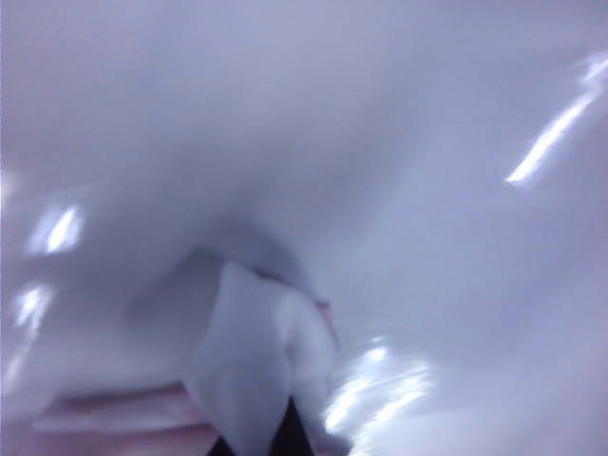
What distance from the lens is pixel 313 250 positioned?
96 mm

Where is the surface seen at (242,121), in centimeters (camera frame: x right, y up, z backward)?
(-1.3, 2.0, -8.2)

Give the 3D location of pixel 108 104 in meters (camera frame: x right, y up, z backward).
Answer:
(-0.035, 0.022, -0.077)

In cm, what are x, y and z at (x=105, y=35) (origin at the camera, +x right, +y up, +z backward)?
(-3.3, 3.1, -7.1)

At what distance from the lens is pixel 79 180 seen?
0.277ft

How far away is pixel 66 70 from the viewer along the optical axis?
7.2 centimetres

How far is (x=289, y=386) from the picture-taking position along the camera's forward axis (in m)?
0.098

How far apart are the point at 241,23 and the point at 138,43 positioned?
0.057ft

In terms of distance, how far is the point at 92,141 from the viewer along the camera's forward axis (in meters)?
0.080

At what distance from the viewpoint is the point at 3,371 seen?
0.340 feet

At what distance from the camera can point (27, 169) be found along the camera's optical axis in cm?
8.1

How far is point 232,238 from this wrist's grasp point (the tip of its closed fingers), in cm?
3.5

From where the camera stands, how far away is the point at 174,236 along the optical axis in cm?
9.4

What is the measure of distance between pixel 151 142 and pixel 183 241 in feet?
0.077

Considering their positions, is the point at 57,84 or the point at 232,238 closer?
the point at 57,84

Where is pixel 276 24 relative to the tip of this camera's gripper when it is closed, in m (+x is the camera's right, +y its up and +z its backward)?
(0.003, 0.072, 0.022)

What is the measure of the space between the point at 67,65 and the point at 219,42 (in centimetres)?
2.5

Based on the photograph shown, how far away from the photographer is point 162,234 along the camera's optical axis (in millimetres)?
93

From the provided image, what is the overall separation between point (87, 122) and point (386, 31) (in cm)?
5.6

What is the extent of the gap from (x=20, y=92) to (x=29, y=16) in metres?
0.012

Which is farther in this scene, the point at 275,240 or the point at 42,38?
the point at 275,240
